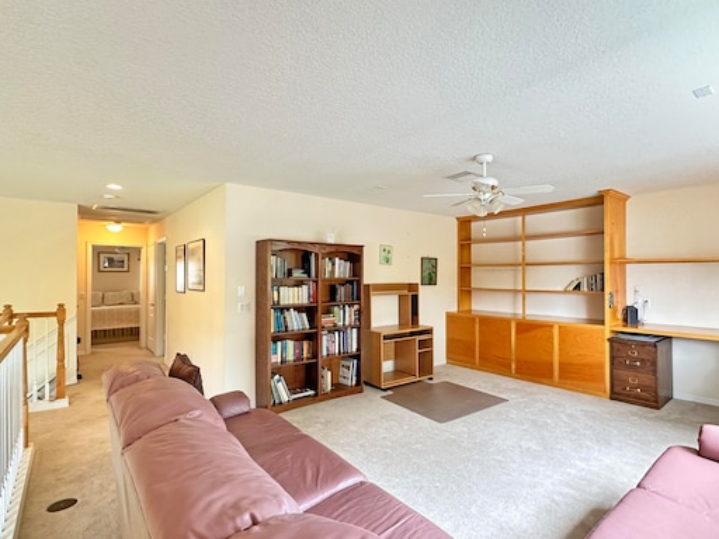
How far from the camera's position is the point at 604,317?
4.46 meters

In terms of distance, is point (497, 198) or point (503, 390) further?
point (503, 390)

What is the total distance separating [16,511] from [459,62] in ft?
10.8

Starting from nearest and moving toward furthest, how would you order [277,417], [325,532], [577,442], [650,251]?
[325,532] < [277,417] < [577,442] < [650,251]

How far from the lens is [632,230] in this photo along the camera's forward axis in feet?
14.9

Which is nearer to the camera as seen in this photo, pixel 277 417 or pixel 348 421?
pixel 277 417

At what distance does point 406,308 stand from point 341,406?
1.86 m

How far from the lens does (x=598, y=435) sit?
3.16 meters

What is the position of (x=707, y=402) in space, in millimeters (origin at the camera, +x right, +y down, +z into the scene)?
(3840, 1467, 3894)

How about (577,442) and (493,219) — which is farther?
(493,219)

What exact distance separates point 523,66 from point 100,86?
213cm

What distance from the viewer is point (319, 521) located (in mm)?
762

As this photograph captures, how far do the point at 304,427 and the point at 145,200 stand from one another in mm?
3544

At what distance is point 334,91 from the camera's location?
212 cm

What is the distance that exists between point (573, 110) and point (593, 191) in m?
2.53

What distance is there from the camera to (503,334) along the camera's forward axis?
5283mm

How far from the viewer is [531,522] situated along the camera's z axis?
2.04 m

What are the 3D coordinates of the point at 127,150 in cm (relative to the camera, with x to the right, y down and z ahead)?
(-177, -90, 317)

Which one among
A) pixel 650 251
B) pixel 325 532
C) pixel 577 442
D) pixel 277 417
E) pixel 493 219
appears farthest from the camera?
pixel 493 219

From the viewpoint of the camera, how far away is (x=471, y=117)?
238 cm

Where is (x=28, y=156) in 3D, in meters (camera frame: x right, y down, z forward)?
(-2.65, -0.90, 3.39)

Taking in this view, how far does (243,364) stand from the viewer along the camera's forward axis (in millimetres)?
4198

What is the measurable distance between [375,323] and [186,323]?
2.53 m
